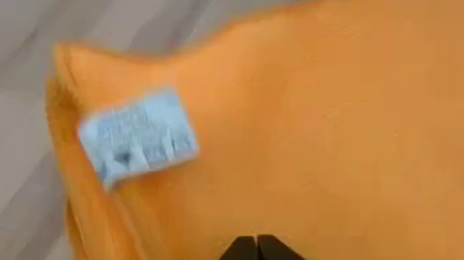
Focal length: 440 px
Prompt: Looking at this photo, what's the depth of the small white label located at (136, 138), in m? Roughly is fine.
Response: 0.12

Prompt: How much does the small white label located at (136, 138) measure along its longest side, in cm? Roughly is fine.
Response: 3

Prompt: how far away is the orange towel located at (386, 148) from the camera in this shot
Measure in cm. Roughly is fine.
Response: 13

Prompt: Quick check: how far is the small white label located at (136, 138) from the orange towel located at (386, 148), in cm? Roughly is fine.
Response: 8

